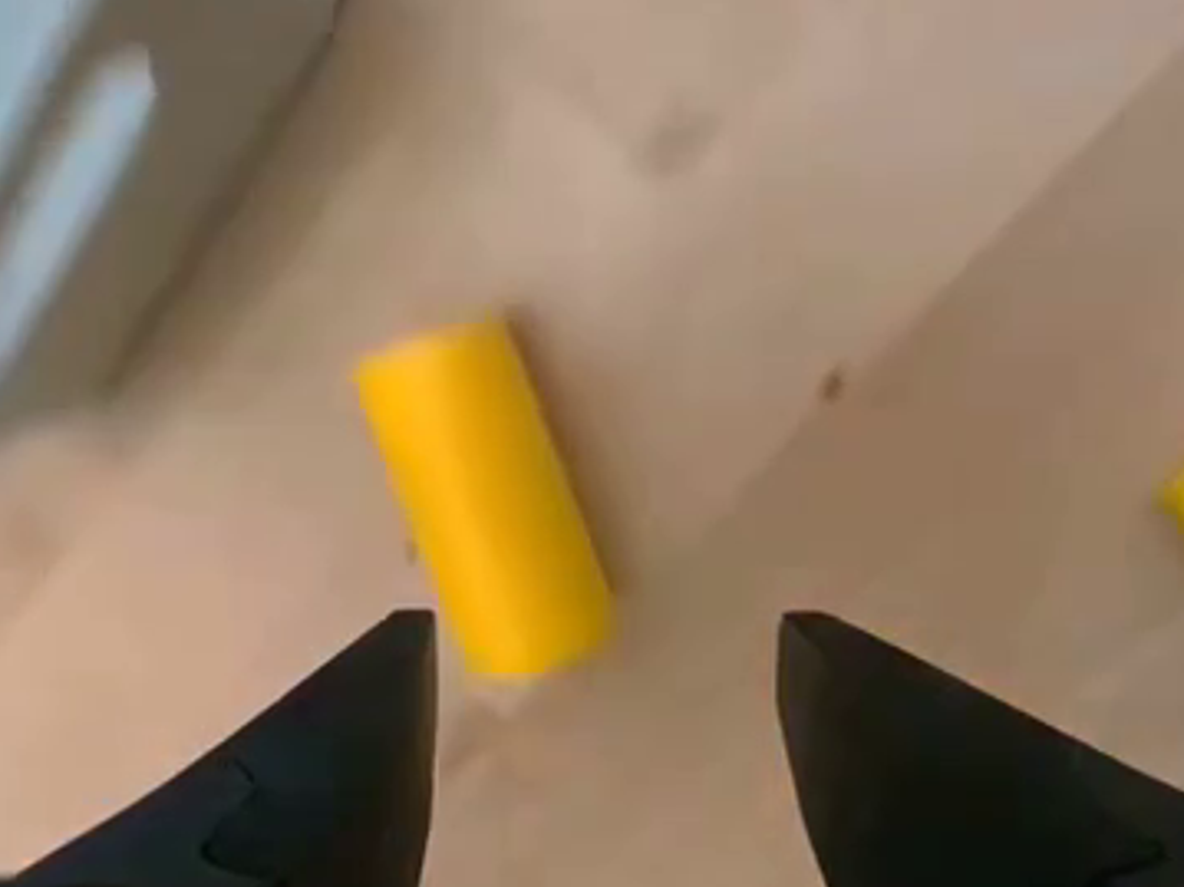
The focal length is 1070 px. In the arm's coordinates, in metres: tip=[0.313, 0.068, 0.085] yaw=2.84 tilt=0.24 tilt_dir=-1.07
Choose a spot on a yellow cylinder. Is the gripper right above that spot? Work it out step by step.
Yellow cylinder: pixel (483, 499)
Going straight down, the gripper lands at: (644, 500)
Gap right in the picture ≈ -0.026 m
Gap up in the picture ≈ 0.005 m
Picture right, in the arm's axes = (cos(yaw), sin(yaw)) = (cos(2.84), sin(2.84)) = (-0.955, 0.297)
Picture up, in the arm's axes = (-sin(yaw), cos(yaw)) = (-0.297, -0.955)
Move = gap right × picture right + gap up × picture up = -0.026 × (-0.955, 0.297) + 0.005 × (-0.297, -0.955) = (0.023, -0.012) m
New position = tip + move = (0.313, 0.068) + (0.023, -0.012) = (0.336, 0.056) m
Length of the move = √(0.023² + (-0.012)²) = 0.026 m
Lined up (within 0.02 m)? 0.026 ≥ 0.02, so no
